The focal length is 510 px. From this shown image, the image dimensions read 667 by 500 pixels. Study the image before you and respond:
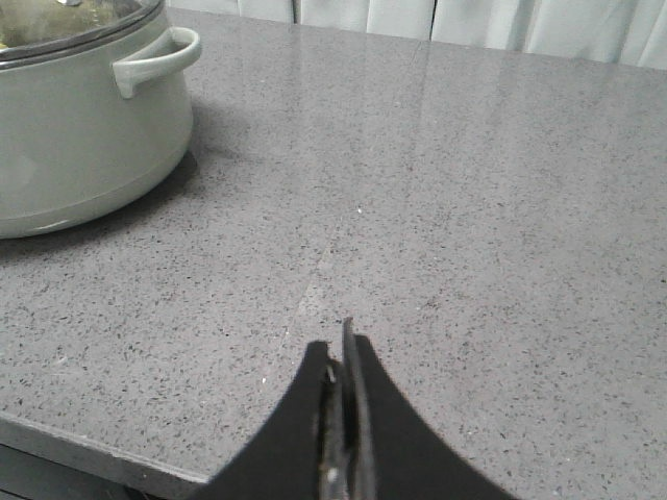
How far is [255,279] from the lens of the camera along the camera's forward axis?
0.36 meters

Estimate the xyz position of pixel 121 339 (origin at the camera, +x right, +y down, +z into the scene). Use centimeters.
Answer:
(-12.8, 6.2, 31.7)

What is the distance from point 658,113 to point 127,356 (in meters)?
0.58

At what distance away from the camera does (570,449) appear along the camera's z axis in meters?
0.27

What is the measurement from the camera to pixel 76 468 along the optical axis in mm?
279

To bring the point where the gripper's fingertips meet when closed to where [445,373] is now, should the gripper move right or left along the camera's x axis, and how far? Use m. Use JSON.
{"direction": "right", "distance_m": 0.065}

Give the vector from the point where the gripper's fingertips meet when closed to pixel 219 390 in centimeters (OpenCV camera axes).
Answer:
(-6.6, 5.4, 17.5)

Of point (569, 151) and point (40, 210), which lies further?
point (569, 151)

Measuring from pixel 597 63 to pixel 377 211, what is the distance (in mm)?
447

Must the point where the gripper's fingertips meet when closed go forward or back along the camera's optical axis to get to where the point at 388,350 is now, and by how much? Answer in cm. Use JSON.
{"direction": "forward", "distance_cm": 19.8}

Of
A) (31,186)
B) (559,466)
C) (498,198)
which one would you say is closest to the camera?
(559,466)

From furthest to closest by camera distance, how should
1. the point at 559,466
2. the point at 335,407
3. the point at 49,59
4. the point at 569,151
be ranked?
the point at 569,151
the point at 49,59
the point at 559,466
the point at 335,407

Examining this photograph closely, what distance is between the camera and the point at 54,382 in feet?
0.96

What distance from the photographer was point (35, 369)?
30.0cm

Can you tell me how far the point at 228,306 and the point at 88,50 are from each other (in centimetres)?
18.1

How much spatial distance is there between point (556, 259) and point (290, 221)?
0.20 m

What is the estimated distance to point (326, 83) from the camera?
60.6 cm

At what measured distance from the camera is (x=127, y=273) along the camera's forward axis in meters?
0.36

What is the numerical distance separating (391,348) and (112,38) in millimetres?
262

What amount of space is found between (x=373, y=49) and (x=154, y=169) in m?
0.40

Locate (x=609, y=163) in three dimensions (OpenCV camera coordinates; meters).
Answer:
(0.262, -0.070, 0.486)

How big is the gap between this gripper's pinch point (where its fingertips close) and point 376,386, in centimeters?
2.7

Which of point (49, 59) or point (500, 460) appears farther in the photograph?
point (49, 59)

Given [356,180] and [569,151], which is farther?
[569,151]

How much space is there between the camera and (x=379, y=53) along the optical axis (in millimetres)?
680

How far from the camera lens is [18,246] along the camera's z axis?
1.238ft

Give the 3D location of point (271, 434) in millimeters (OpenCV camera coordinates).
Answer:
(-9, 29, 77)
